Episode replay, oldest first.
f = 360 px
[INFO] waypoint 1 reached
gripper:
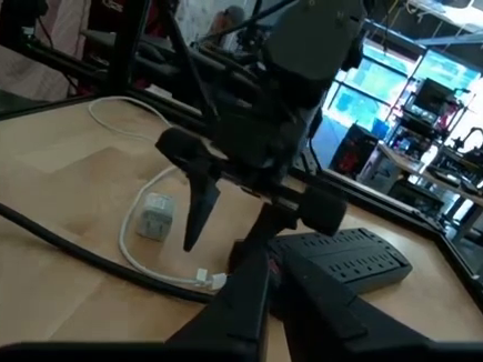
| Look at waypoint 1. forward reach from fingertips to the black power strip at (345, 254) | 302 mm. |
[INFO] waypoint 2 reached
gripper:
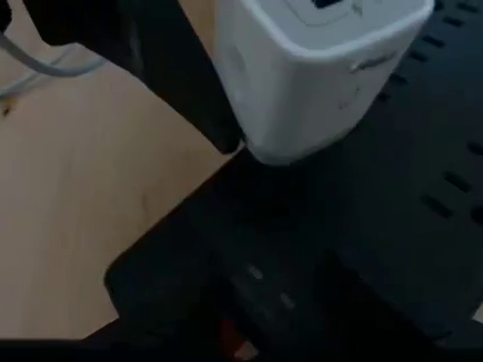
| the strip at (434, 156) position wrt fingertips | Right by 57 mm, up by 27 mm, forward by 25 mm. |
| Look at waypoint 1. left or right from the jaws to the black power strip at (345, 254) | Right. |
